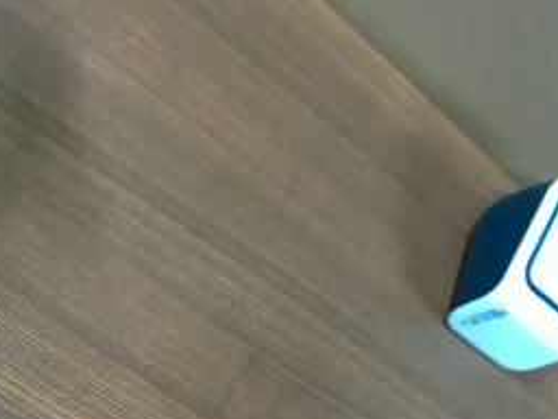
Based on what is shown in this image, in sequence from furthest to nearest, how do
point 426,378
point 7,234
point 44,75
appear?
point 426,378 > point 44,75 > point 7,234

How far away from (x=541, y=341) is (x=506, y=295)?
1.87 inches

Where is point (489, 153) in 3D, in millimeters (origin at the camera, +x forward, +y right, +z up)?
(626, 180, 47)

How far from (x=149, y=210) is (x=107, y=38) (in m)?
0.112

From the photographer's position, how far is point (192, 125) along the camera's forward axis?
453 mm

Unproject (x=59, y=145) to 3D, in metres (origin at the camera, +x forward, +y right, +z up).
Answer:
(0.394, -0.124, 0.036)

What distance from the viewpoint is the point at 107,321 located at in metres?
0.377

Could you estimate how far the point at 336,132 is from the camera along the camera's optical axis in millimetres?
527

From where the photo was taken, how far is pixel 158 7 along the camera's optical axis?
0.466 m

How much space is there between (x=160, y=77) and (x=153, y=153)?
0.054 m

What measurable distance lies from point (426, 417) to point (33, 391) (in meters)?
0.273

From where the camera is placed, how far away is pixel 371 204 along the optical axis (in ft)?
1.722

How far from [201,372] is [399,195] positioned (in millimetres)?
223

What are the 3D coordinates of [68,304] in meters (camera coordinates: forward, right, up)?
(0.367, -0.112, -0.050)

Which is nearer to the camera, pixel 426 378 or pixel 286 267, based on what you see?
pixel 286 267

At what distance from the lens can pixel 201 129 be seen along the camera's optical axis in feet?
1.493

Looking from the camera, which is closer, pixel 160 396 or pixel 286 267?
pixel 160 396

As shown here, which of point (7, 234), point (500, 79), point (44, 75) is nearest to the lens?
point (7, 234)

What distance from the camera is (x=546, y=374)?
580 mm

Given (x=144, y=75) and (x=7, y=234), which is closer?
(x=7, y=234)

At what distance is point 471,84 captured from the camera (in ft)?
1.917

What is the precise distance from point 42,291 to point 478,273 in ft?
1.033

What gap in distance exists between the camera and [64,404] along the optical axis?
0.349 metres
